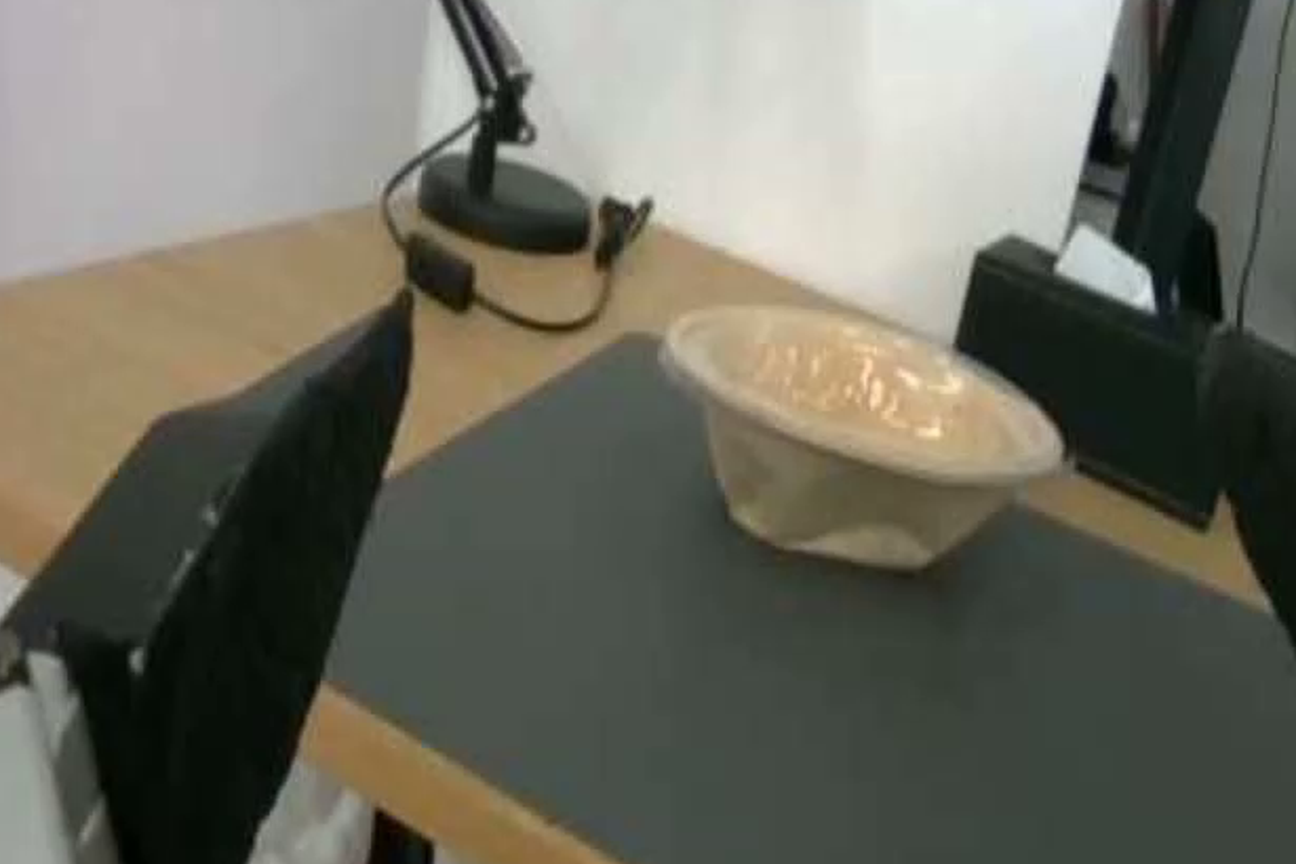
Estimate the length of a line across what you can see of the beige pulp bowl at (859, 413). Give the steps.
Real size: about 12.0 cm
Edges: (830, 555), (878, 328)
Size in the image = sqrt((878 - 830)^2 + (555 - 328)^2) = 232 px
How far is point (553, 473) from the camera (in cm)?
54.5
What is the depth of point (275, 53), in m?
1.05
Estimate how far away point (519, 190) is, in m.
0.87
